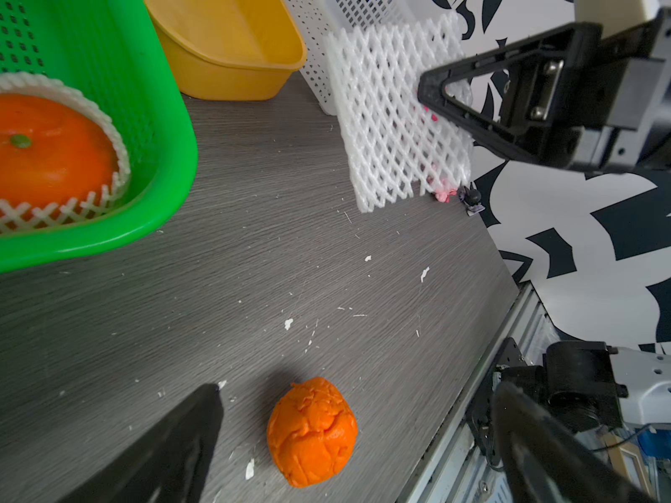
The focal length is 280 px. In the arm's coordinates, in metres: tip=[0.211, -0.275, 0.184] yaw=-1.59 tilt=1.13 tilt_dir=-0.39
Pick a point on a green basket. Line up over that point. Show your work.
Green basket: at (89, 42)
Spot straight below the gripper: (214, 411)
Offset right in the picture ~ -0.149 m
Offset up in the picture ~ 0.208 m
Picture right, in the arm's axes = (cos(yaw), sin(yaw)) = (cos(-1.59), sin(-1.59)) = (-0.019, -1.000)
Picture up, in the arm's axes = (-sin(yaw), cos(yaw)) = (1.000, -0.019)
Move = offset right * picture right + offset up * picture up = -0.149 * (-0.019, -1.000) + 0.208 * (1.000, -0.019) = (0.211, 0.145) m
Target = tip + move = (0.211, -0.275) + (0.211, 0.145) = (0.422, -0.130) m
Length of the move = sqrt(0.211**2 + 0.145**2) = 0.256 m
Lined up before the move (within 0.02 m)? 0.256 >= 0.02, so no
